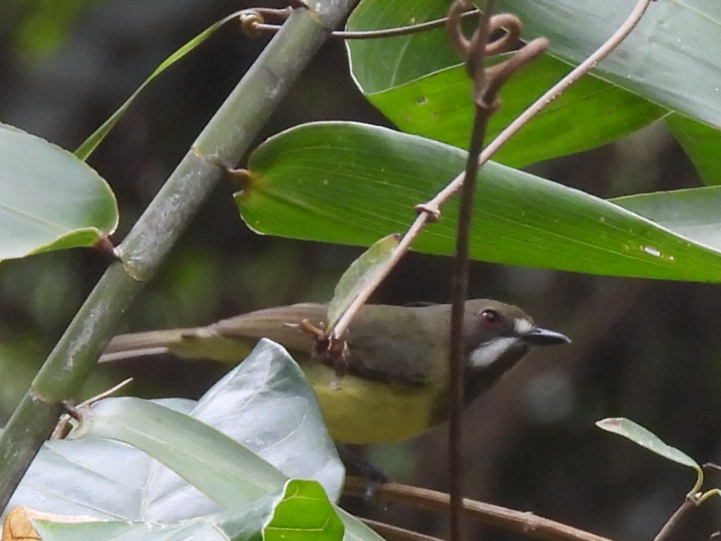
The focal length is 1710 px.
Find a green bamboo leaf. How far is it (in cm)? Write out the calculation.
Pixel: (160, 69)
Opposite edges: (75, 154), (239, 11)
Size in the image = √((239 - 75)² + (154 - 11)²) = 218 px
Real size ≈ 6.1 cm
Depth = focal length · real size / size in the image = 1710 · 6.1 / 218 = 47.8 cm
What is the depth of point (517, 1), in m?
0.49
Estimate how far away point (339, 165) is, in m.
0.47
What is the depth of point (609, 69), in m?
0.48
